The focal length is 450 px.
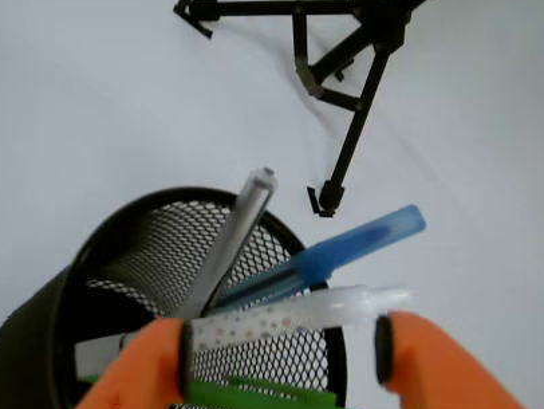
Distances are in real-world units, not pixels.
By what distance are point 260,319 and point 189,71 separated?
0.727 ft

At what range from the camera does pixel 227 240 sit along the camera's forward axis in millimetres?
134

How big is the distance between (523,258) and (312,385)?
0.42 m

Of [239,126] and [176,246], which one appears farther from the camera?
[239,126]

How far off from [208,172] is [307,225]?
85 millimetres

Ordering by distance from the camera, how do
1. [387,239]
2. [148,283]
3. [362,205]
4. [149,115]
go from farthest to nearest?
[362,205], [149,115], [148,283], [387,239]

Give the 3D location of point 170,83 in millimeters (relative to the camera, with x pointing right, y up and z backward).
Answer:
(-65, 77, -291)

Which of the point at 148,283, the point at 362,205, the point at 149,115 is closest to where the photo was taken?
the point at 148,283

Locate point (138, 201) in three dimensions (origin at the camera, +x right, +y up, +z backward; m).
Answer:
(-0.035, 0.001, -0.117)

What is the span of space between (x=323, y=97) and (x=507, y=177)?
222 mm

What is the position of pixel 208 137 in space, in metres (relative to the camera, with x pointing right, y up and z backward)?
(-0.041, 0.043, -0.294)

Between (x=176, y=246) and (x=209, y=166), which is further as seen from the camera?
(x=209, y=166)

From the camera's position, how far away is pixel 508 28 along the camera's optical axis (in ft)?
1.24

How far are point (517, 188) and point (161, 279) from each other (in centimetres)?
38.8

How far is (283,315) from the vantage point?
0.13 meters

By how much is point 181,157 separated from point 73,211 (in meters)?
0.08

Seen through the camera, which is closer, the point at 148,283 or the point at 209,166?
the point at 148,283

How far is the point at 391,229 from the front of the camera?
0.439ft

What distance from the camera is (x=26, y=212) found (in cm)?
19.8

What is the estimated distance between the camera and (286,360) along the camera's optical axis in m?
0.15

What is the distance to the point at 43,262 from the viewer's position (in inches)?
7.63

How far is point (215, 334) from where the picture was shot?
0.427 feet

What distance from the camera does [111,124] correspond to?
0.25 m
